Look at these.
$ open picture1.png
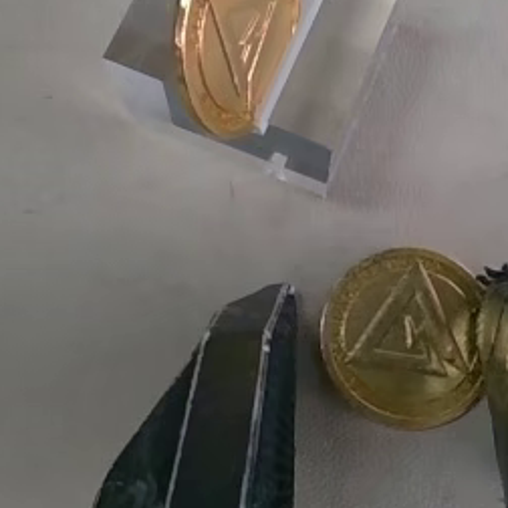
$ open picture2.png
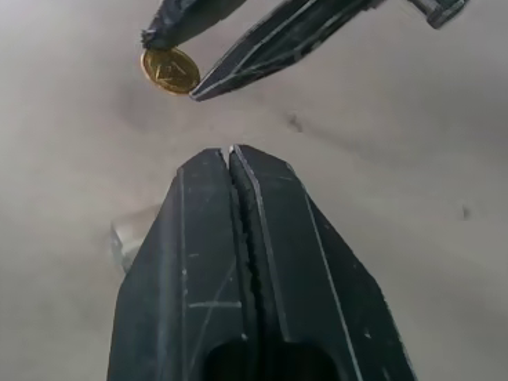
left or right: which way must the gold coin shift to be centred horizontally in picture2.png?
right
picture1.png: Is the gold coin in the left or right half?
right
